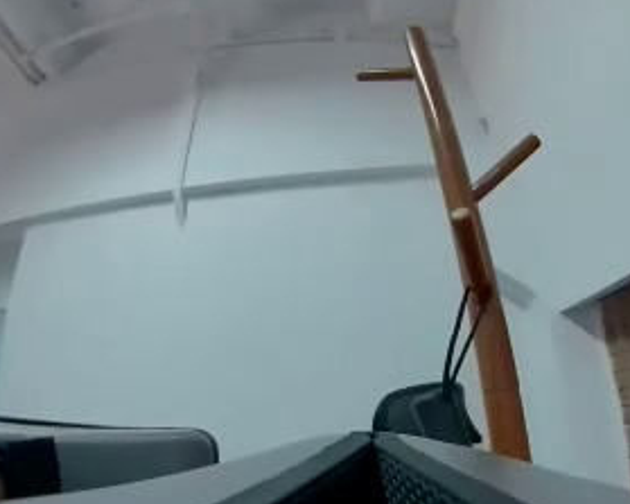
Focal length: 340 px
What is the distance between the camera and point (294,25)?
73.0 in

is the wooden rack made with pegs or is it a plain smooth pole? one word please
pegs

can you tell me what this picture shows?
it's a tilted, upward view of a wooden coat rack with a black item hanging from a peg by a thin strap, in front of white walls, with some dark and grey objects along the bottom.

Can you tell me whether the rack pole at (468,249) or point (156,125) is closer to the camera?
The rack pole at (468,249)

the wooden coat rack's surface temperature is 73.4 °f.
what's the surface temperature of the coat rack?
73.4 °f

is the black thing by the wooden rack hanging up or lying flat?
hanging up

